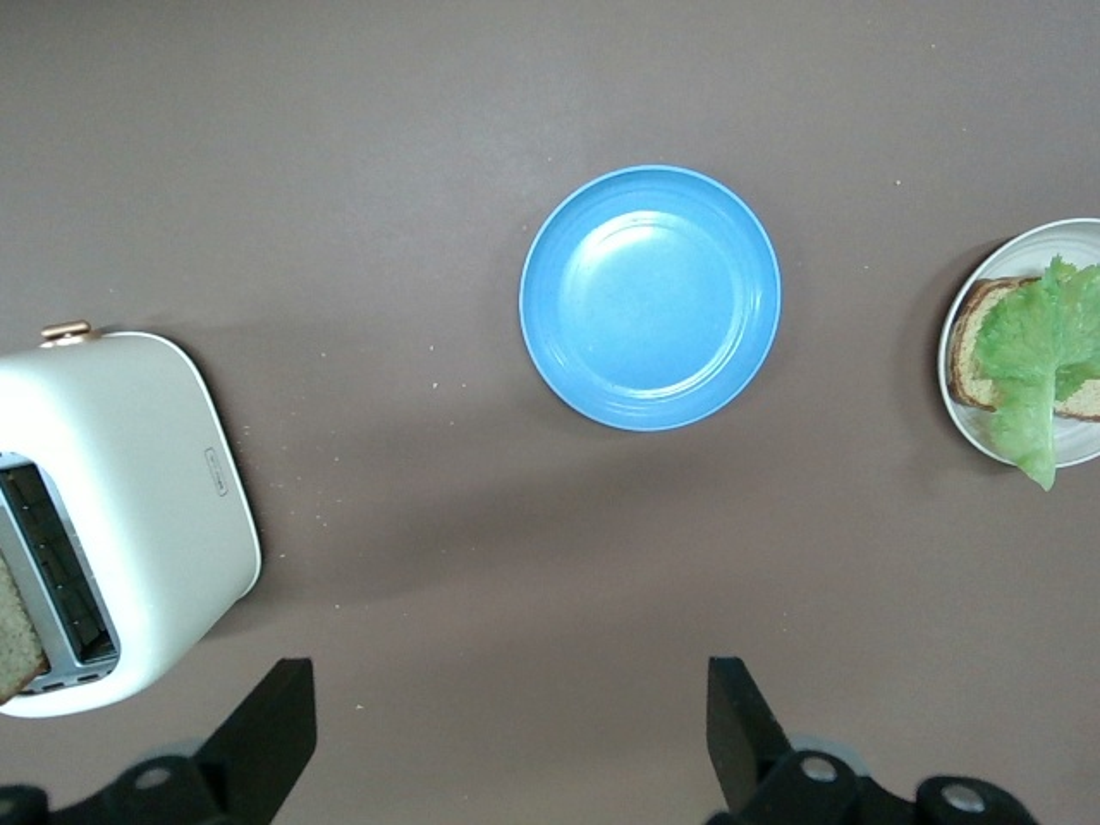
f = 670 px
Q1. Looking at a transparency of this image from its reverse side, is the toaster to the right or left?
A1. right

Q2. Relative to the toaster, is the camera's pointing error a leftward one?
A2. no

